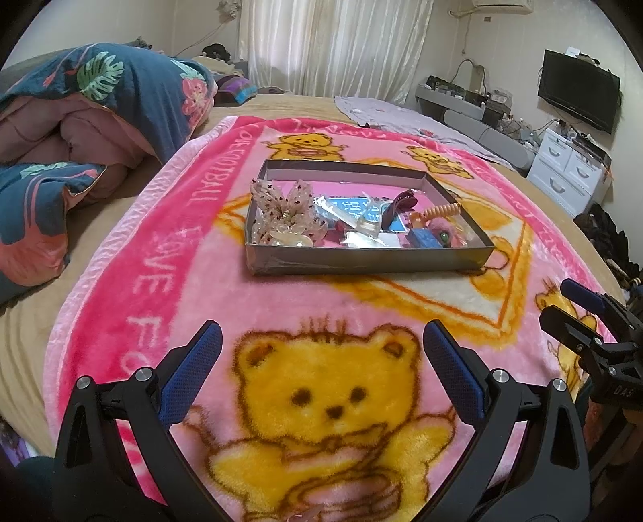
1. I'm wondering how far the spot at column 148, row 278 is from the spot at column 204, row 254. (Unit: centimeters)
I'd say 7.1 cm.
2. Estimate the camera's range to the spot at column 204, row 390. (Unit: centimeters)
The spot at column 204, row 390 sits about 14.8 cm away.
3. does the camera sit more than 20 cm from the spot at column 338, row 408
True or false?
false
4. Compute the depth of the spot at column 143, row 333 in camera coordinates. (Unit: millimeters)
It's about 176 mm away.
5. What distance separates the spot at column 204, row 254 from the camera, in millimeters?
About 258 mm.
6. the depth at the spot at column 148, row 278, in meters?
0.221 m from the camera.
